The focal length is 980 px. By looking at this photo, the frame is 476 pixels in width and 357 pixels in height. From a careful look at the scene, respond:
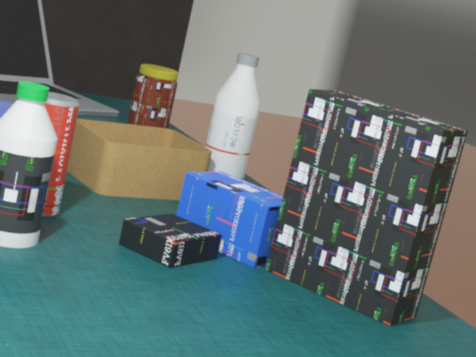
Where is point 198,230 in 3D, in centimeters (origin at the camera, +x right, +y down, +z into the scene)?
(-4.3, 5.7, 107.7)

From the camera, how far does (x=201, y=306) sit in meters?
0.93

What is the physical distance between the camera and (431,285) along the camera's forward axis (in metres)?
3.51

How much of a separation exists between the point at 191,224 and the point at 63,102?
193 millimetres

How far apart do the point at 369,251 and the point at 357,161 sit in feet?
0.30

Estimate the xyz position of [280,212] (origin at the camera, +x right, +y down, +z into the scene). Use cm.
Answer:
(4.7, 3.7, 107.3)

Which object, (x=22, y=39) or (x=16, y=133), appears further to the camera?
(x=22, y=39)

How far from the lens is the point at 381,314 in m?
1.00

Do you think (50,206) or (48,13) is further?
(48,13)

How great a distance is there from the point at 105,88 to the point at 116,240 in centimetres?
173.8

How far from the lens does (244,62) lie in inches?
52.54

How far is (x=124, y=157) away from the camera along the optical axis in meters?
1.24

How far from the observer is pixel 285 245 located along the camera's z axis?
42.18 inches

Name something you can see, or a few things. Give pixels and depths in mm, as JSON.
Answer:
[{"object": "bottle", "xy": [25, 166], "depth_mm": 956}, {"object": "box", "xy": [169, 239], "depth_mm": 1019}]

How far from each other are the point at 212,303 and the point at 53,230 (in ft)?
0.71

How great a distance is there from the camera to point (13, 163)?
0.95 meters

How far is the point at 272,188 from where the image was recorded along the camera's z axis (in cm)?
446.4

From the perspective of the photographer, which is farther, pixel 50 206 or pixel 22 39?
pixel 22 39
